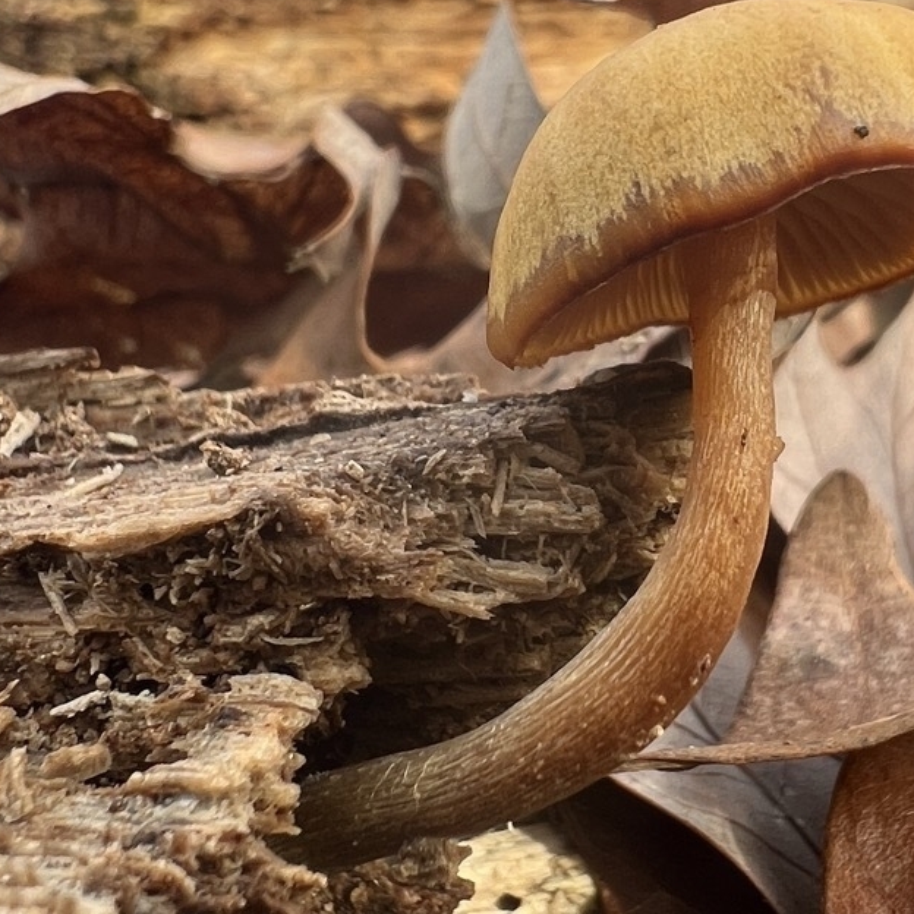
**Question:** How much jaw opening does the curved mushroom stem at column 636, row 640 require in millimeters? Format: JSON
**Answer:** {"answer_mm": 7}

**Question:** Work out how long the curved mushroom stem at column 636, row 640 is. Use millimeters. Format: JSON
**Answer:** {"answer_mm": 53}

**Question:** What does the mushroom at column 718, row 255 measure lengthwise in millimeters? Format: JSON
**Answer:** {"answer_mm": 66}

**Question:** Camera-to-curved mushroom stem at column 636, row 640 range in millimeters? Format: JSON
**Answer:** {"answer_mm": 117}

